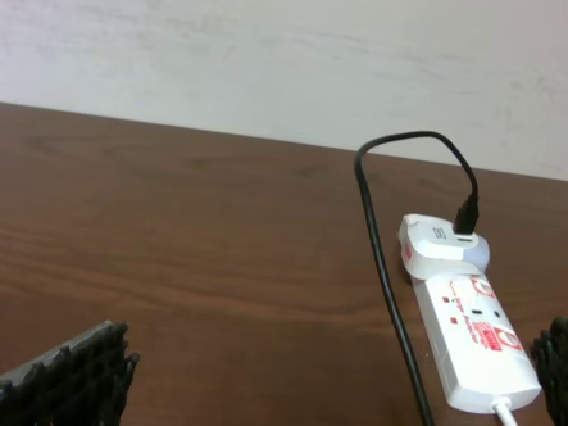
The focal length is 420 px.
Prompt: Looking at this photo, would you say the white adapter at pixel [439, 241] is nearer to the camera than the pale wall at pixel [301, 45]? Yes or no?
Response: Yes.

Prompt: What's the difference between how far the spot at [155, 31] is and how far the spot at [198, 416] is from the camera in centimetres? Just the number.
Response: 31.1

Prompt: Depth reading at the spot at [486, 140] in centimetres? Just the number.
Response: 59.3

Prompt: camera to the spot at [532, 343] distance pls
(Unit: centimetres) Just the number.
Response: 32.0

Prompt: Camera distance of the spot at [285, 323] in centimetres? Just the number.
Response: 31.7

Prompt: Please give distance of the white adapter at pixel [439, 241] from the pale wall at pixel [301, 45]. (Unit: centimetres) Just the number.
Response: 34.6

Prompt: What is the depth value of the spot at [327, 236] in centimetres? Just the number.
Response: 41.4

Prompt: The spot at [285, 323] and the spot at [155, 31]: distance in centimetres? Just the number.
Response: 43.9

